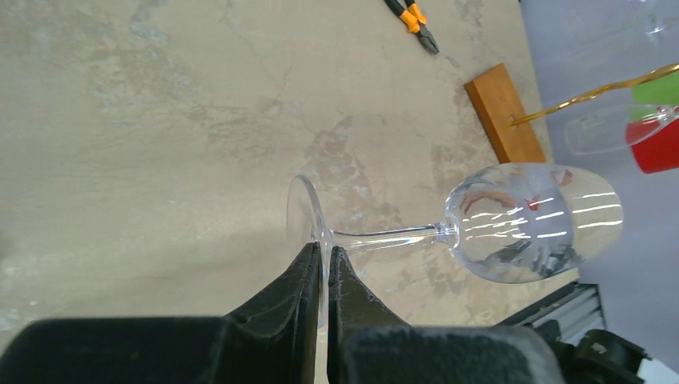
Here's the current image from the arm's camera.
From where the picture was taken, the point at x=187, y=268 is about 31.6 cm away.
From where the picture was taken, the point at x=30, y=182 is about 26.4 cm away.
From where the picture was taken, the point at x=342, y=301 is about 8.5 cm away.
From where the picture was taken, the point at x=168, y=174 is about 31.9 cm away.
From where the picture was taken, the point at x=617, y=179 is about 70.1 cm away.
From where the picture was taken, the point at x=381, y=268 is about 43.8 cm away.
